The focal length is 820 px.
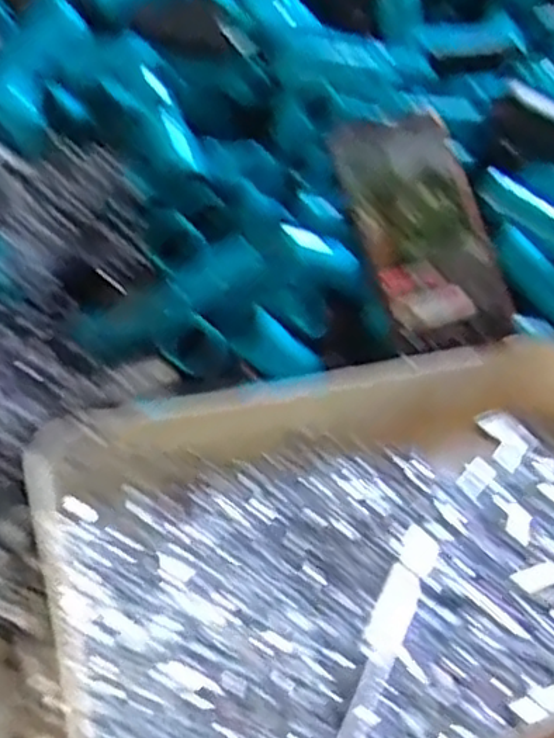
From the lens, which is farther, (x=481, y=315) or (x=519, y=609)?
(x=481, y=315)

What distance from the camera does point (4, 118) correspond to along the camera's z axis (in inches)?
25.82

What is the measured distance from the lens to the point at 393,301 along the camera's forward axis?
0.501 metres

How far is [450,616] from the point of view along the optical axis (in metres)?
0.375

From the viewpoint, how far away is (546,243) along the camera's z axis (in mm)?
523

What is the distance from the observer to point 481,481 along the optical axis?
18.91 inches

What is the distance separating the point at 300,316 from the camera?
19.59 inches

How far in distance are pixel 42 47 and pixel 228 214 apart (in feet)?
0.902

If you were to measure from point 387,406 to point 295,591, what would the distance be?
14.0cm

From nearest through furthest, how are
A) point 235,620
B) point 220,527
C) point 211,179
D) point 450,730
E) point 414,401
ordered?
point 450,730 → point 235,620 → point 220,527 → point 414,401 → point 211,179

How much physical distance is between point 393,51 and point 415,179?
0.216 m

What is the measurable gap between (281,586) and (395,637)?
62 mm

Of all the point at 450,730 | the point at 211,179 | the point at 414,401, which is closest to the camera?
the point at 450,730

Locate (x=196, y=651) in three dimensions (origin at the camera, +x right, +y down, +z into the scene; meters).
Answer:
(-0.035, 0.123, 0.358)

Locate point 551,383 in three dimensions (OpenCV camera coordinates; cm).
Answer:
(17.0, 0.9, 49.8)

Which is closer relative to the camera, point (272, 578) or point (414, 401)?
point (272, 578)

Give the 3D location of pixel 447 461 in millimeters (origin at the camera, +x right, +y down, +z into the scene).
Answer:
(104, 57, 494)

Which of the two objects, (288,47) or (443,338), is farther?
(288,47)

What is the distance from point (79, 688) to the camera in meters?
0.345

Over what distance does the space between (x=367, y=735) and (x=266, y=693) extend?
0.147 feet

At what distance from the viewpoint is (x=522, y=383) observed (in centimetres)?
50.4

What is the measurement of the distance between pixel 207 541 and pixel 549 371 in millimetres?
234

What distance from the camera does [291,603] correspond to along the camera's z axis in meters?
0.382
